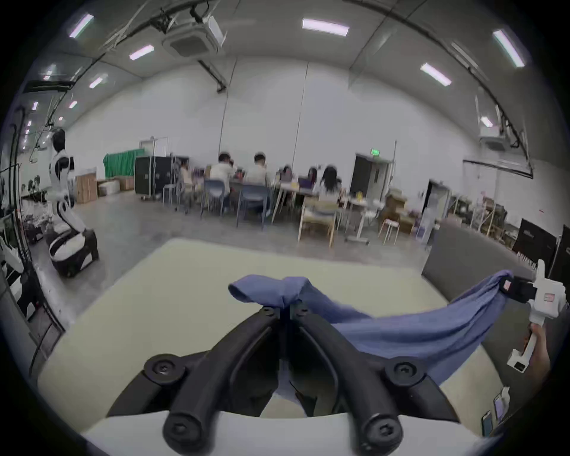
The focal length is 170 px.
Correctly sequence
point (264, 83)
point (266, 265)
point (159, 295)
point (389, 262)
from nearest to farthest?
point (159, 295) < point (266, 265) < point (389, 262) < point (264, 83)

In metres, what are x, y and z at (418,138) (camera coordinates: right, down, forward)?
(5.403, -3.672, 4.776)

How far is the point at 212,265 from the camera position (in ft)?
2.971

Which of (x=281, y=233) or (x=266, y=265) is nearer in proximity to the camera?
(x=266, y=265)

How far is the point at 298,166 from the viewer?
538.2 cm

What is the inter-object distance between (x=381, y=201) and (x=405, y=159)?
199.1cm

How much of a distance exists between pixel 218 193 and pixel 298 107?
417.7cm

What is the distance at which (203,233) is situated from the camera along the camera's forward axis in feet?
8.002

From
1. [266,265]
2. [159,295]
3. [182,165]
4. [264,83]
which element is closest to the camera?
[159,295]

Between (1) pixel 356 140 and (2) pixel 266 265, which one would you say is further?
(1) pixel 356 140

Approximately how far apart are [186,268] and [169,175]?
4988 millimetres

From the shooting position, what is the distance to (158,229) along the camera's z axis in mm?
2301

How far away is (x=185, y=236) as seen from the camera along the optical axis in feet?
7.407

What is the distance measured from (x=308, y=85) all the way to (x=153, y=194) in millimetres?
6010

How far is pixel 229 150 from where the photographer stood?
5.223 m

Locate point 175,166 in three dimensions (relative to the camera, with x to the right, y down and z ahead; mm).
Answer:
(-2305, -1297, 2894)

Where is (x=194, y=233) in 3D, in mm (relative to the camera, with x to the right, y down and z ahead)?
(-1412, 74, 2390)

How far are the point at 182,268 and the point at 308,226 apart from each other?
9.270 ft

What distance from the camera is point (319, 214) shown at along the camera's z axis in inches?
105.50

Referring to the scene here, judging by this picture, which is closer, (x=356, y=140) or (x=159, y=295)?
(x=159, y=295)

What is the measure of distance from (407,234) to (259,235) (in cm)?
457.5

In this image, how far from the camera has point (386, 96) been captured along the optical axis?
14.206ft

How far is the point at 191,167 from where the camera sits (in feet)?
17.692
